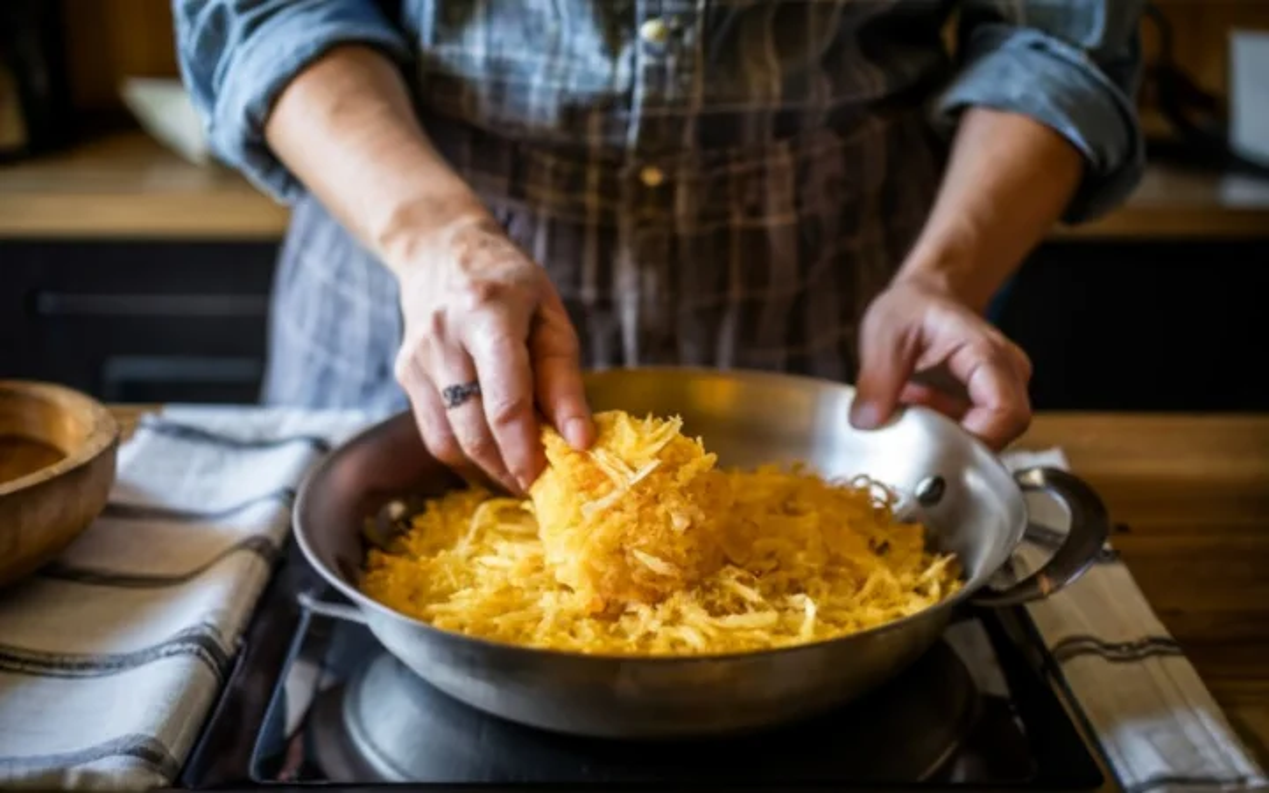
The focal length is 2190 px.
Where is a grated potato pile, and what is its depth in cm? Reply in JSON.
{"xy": [658, 555], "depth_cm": 94.6}
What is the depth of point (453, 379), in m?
1.019
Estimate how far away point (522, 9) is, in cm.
126.5
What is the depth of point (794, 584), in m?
0.974
